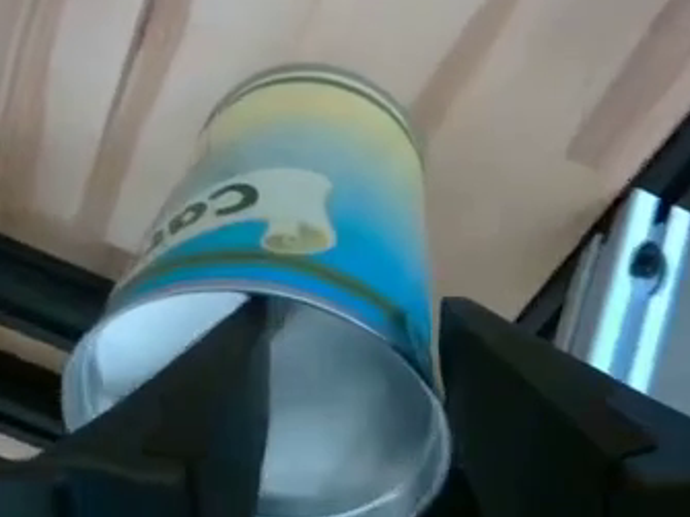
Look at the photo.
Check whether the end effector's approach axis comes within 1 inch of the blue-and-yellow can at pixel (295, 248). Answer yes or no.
Yes
